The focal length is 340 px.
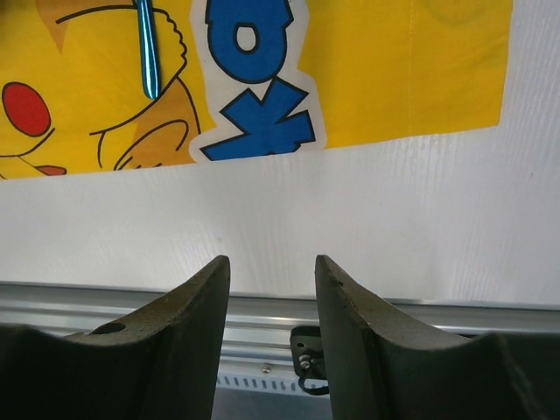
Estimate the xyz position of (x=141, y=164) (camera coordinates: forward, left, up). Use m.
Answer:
(0.236, 0.096, 0.034)

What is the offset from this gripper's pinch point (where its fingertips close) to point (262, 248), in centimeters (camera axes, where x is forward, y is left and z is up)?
(11.6, 0.9, -0.7)

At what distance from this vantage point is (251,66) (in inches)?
7.35

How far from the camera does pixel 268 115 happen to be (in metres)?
0.20

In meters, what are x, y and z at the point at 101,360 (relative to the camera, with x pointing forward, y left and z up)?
(0.044, 0.023, -0.019)

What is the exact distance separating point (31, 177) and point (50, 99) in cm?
7.5

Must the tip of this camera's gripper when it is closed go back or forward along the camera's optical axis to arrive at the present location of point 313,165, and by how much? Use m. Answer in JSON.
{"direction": "forward", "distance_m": 0.068}

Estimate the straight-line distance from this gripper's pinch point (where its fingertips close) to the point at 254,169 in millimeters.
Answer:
92

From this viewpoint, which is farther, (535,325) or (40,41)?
(535,325)

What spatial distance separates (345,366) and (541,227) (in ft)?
0.66

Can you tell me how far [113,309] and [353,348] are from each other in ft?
1.08

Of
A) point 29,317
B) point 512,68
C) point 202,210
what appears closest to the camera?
point 512,68

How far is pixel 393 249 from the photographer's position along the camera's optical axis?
0.811 ft

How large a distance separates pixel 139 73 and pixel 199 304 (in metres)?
0.16

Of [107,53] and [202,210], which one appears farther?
[202,210]

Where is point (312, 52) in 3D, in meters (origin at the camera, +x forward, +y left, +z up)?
(0.178, -0.017, 0.083)

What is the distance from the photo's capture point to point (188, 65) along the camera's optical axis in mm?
191

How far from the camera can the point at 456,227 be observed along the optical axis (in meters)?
0.23

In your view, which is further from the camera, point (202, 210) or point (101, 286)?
point (101, 286)

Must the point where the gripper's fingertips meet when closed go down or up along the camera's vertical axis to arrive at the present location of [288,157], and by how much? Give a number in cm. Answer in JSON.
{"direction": "up", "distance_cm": 5.5}

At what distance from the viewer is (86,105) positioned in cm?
21.5

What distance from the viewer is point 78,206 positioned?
0.27 m

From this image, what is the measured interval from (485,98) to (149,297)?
0.31m

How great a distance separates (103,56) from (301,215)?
156 mm

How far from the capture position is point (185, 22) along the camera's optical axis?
178 mm

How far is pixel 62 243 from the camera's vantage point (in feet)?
0.98

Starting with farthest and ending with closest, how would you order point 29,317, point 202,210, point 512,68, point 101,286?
1. point 29,317
2. point 101,286
3. point 202,210
4. point 512,68
